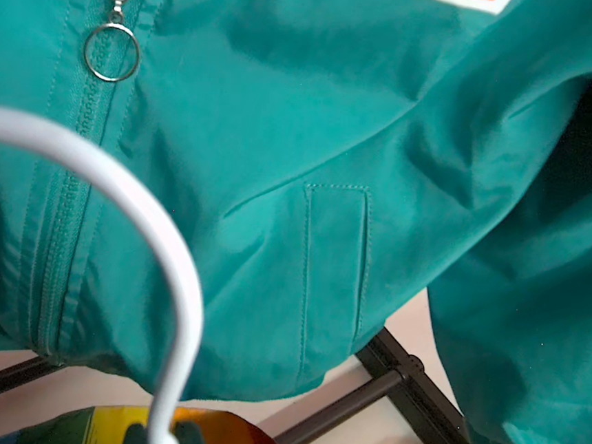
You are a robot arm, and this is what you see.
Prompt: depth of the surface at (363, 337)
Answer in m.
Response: 0.209

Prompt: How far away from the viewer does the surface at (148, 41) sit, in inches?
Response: 6.0

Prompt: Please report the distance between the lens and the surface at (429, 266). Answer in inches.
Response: 7.8

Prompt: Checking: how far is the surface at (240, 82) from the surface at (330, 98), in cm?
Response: 3.0

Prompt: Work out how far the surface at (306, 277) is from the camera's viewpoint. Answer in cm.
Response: 19.8

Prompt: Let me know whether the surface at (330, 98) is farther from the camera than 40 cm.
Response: No

